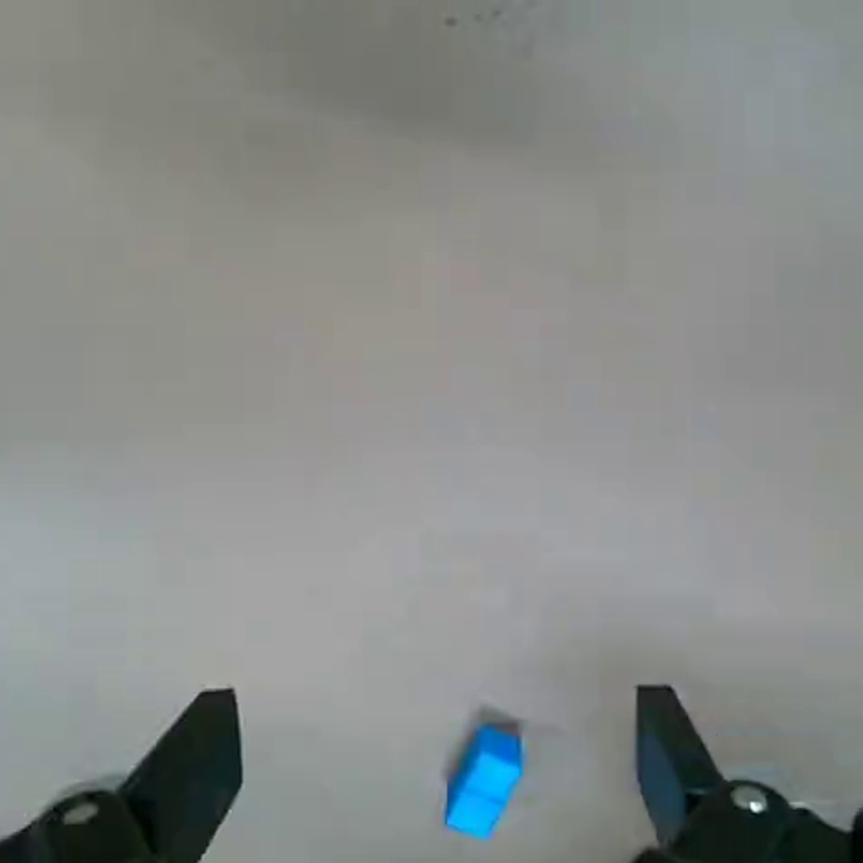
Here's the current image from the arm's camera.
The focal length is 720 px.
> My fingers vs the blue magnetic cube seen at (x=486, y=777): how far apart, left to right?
right by 10 millimetres
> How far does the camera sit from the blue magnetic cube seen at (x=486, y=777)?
297 millimetres
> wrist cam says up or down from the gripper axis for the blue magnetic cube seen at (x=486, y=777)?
down
